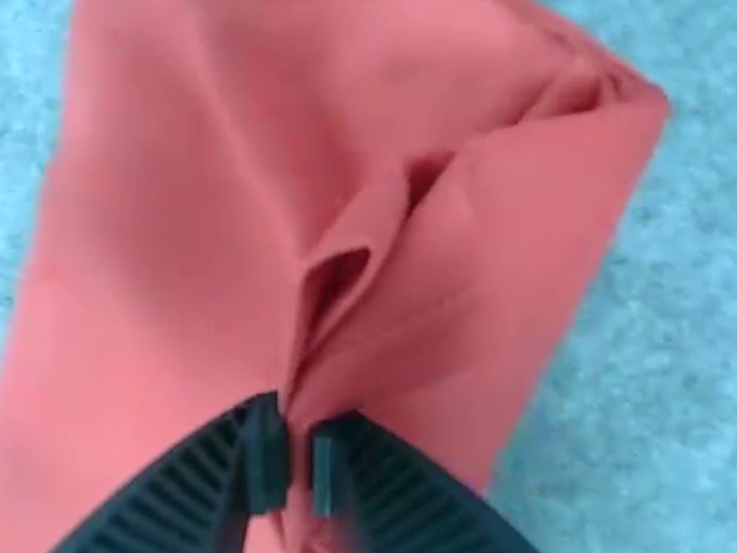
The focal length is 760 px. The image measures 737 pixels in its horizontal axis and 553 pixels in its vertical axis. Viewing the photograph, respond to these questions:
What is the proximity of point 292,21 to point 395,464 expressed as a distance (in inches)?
3.78

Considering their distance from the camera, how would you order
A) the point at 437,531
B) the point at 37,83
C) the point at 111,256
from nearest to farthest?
the point at 437,531 < the point at 111,256 < the point at 37,83

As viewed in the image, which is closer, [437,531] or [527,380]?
[437,531]

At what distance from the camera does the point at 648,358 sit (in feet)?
0.556

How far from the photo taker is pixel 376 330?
144mm

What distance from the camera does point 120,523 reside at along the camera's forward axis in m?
0.096

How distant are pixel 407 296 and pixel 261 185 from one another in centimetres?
4.1

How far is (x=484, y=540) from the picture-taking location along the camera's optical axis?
0.094 meters

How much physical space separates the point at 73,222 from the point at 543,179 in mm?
107

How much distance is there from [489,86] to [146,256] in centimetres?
8.4

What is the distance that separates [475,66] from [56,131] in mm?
115

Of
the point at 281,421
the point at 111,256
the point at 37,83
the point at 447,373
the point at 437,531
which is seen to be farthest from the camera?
the point at 37,83

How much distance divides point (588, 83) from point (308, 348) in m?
0.073

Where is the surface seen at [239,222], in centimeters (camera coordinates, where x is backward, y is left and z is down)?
(-16.3, 2.8, -1.2)

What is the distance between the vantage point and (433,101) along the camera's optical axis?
15.4 cm

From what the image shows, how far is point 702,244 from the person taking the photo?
0.165 m

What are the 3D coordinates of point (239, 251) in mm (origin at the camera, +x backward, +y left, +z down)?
(-163, 28, -5)

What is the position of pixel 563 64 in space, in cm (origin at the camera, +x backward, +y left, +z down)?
(-14.7, -3.7, -4.0)

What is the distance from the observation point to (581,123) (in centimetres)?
13.9

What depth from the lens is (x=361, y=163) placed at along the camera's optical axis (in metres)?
0.157

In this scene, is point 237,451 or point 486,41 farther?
point 486,41

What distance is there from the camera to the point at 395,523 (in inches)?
3.91

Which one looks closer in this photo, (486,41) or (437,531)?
(437,531)
